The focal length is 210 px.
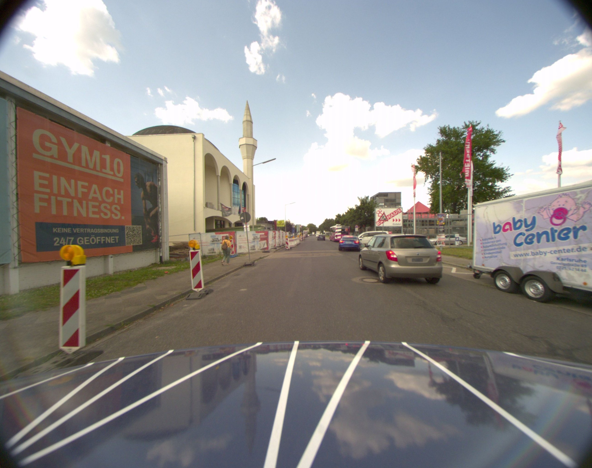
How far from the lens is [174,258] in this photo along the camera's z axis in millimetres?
16313

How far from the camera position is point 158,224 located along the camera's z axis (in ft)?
50.0

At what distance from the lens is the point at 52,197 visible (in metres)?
9.04

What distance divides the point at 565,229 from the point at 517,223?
1.04 m

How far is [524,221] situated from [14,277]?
1650 centimetres

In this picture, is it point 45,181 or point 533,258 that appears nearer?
point 533,258

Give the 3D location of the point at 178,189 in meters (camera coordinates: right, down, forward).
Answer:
(-11.84, -4.44, 21.17)

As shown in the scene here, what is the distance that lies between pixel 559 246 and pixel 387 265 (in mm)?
3431

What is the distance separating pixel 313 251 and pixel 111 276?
14931 mm

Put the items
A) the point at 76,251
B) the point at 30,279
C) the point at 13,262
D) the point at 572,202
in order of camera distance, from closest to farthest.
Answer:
1. the point at 572,202
2. the point at 13,262
3. the point at 30,279
4. the point at 76,251

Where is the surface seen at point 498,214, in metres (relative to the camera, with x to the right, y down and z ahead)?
(5.74, -0.56, 5.92)

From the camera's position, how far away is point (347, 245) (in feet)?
56.4

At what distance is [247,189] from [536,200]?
3673 cm

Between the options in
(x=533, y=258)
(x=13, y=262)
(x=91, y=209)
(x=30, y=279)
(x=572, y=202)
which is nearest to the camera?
(x=572, y=202)

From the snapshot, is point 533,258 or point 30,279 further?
point 30,279

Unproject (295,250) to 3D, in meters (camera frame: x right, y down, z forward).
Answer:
(-0.05, 1.71, 21.36)

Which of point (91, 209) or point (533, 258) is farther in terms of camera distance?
point (91, 209)

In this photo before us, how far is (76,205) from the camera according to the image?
391 inches

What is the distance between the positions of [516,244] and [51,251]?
54.2 ft

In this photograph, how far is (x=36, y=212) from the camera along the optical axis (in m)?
8.51

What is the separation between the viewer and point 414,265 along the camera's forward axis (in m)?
5.07

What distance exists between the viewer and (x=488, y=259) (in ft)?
20.3

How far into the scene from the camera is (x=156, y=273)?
898 cm
